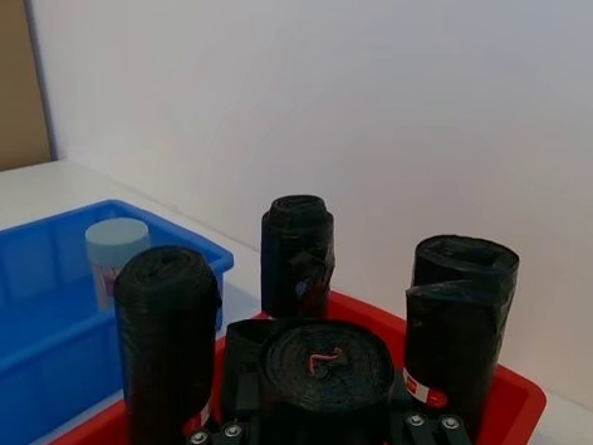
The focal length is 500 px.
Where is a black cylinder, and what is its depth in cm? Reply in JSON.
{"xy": [165, 291], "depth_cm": 18.6}
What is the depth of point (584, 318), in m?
0.353
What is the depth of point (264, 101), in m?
0.486
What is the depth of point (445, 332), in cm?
22.3
